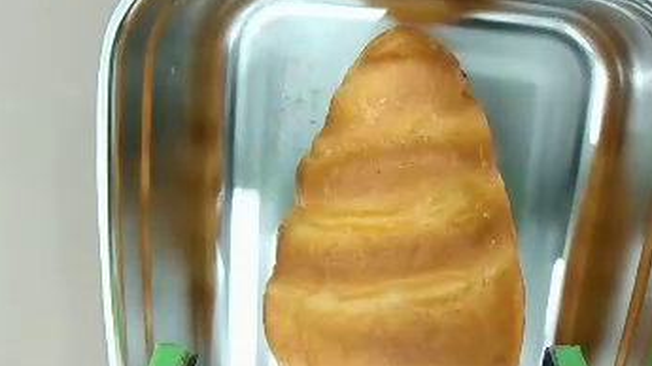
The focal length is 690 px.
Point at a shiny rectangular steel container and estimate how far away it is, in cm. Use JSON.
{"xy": [235, 38], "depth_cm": 17.8}
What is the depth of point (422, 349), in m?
0.151
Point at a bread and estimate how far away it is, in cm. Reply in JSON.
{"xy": [394, 289], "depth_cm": 15.0}
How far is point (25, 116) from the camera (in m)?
0.196
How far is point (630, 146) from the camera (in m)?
0.163
